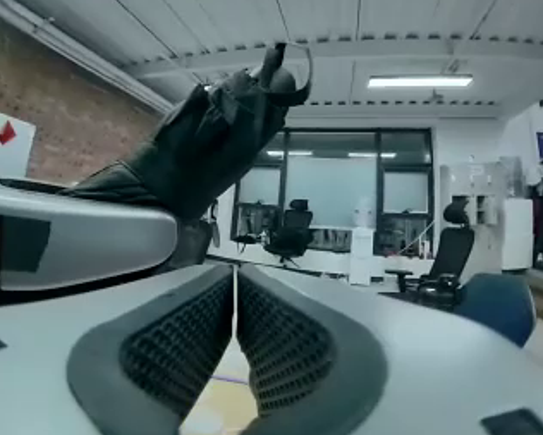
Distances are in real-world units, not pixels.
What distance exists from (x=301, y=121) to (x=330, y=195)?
141.9cm

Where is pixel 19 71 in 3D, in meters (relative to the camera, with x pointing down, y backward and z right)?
(-1.336, -1.660, -2.636)

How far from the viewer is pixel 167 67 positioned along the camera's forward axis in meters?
2.853

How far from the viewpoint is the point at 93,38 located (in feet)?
7.468

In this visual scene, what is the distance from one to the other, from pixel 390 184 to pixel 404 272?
2535 millimetres

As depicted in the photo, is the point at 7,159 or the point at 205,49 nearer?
the point at 7,159

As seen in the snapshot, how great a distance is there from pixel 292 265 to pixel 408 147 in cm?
281.1

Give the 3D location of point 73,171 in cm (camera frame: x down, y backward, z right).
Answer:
(-44.3, -267.2, -246.1)

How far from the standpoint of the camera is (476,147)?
3.771 metres

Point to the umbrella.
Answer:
[205,131]

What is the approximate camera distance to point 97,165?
3.031m

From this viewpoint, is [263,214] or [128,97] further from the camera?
[263,214]

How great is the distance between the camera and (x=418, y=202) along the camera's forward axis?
4.269 meters

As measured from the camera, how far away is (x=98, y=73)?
7.959ft

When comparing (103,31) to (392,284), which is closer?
(103,31)

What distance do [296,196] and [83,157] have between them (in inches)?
134.76

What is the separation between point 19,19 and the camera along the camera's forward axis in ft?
4.221

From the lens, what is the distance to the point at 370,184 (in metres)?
4.392
